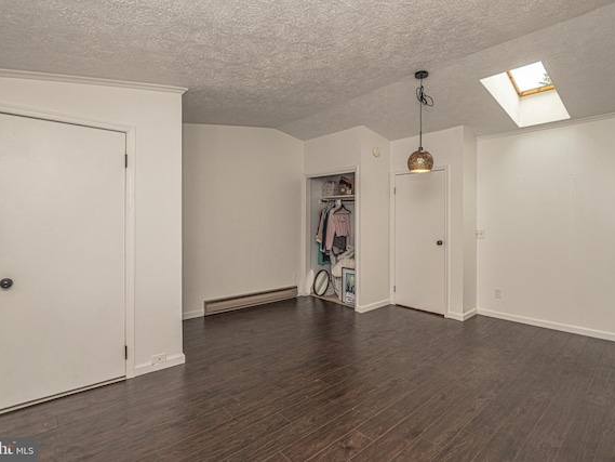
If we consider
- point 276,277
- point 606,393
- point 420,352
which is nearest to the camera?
point 606,393

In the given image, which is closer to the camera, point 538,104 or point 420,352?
point 420,352

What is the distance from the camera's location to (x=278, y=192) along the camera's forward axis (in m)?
5.24

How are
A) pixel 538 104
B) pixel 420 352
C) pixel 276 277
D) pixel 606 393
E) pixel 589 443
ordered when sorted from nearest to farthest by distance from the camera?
pixel 589 443, pixel 606 393, pixel 420 352, pixel 538 104, pixel 276 277

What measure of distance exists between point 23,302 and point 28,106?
142cm

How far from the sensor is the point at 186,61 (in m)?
2.48

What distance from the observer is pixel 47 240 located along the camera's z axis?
2391mm

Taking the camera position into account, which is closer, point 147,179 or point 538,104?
point 147,179

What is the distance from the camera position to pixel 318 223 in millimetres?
5714

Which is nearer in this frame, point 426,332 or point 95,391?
point 95,391

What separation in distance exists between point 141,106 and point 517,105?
13.9 ft

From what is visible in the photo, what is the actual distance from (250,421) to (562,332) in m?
3.83

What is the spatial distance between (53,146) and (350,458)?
116 inches

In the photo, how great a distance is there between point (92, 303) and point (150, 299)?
433mm

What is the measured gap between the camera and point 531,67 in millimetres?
3581

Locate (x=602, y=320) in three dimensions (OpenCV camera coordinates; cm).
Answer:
(335, 102, 358)

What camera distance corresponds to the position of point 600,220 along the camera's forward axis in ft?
11.8

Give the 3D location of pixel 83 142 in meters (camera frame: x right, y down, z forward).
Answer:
(-1.78, -0.70, 2.53)

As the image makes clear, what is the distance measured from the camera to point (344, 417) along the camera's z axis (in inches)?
85.8

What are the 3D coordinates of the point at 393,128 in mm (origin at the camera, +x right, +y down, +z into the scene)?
(1220, -1448, 4471)

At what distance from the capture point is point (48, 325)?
2396 millimetres

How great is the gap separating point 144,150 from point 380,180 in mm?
3282

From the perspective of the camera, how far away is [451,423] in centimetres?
211
